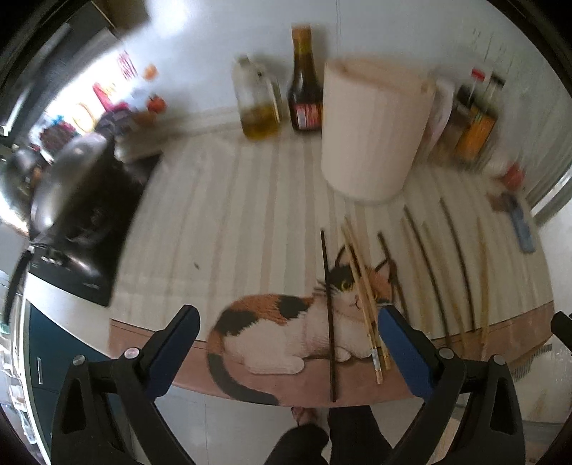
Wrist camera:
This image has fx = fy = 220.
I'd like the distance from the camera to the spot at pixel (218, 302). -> 292mm
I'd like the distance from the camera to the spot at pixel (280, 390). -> 234mm
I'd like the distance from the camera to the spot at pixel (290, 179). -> 377mm
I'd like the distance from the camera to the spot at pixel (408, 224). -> 318mm
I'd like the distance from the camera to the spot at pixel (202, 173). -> 408mm
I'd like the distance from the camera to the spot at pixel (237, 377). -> 244mm
